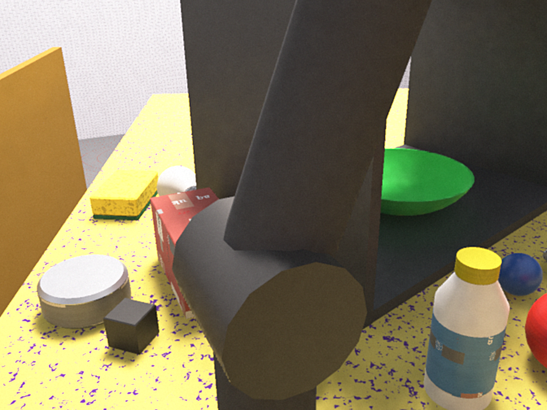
So how far is the bottle at <466, 333> from the can at <83, 290> in cm?
33.7 cm
what depth is the spot at pixel <529, 358> at
In cm, please.
46.9 cm
Estimate the depth separation of the block at <131, 325> relative to the bottle at <466, 333>. In cm, please.
8.4 cm
Determine whether the spot at pixel <457, 152> is located at a distance greater than 40 cm from the camera. True or false?
True
Depth to the can at <83, 290>, please. In cm, please.
51.2 cm
Could you estimate how far the sponge at <124, 195> is from the camera in cm?
71.1 cm
